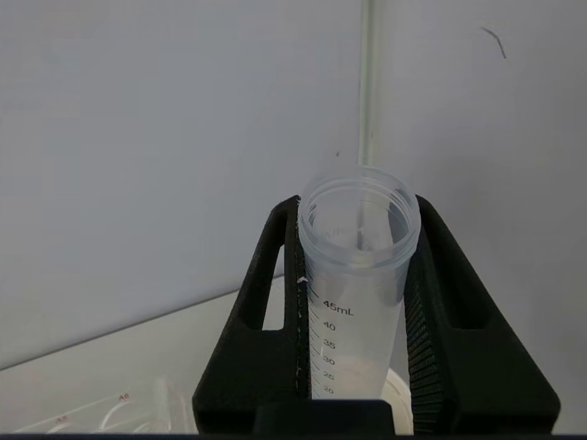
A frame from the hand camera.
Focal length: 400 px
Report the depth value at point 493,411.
8.6 cm
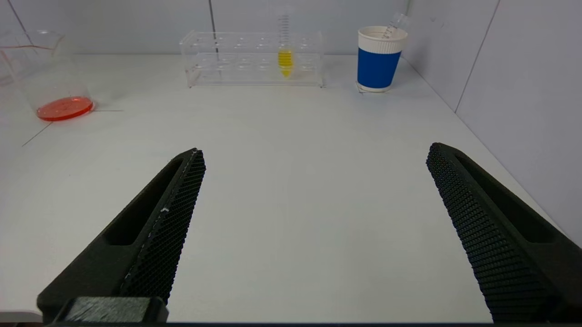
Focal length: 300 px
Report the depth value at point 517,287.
7.3 cm
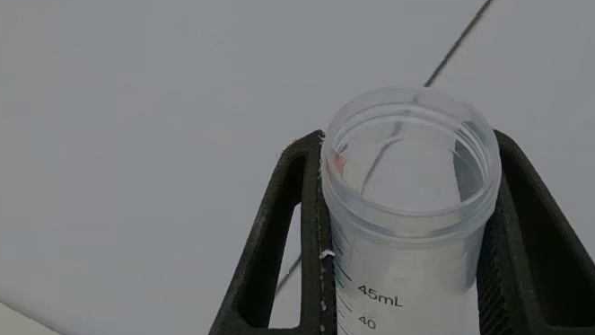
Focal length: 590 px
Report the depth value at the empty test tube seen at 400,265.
13.8 cm
